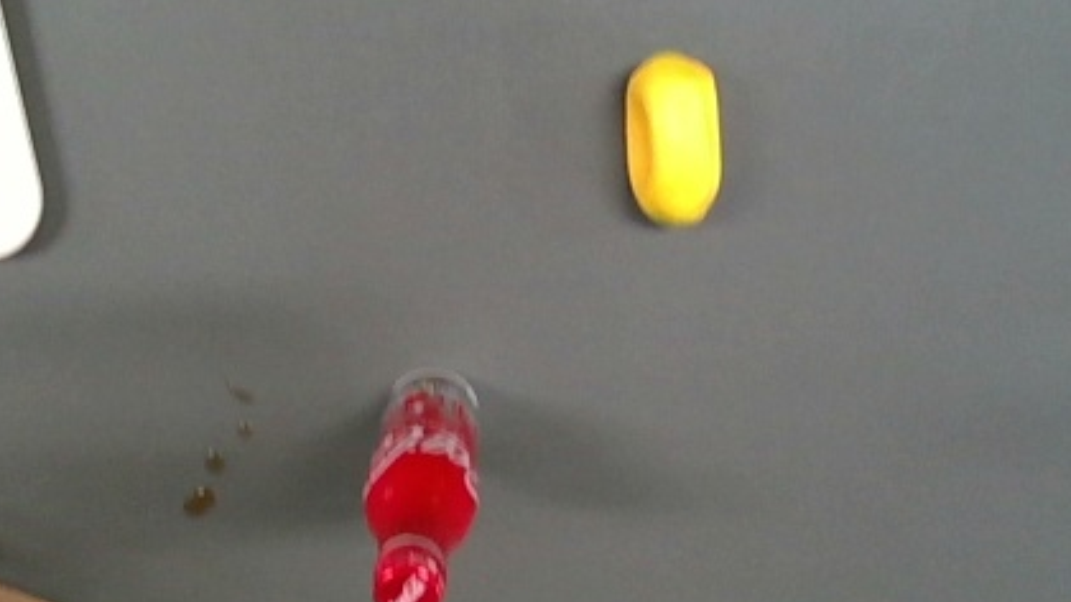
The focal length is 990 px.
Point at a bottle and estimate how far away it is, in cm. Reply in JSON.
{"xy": [424, 465], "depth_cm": 43.4}
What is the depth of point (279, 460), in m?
0.557
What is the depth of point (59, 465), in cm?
55.6
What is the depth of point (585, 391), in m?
0.549
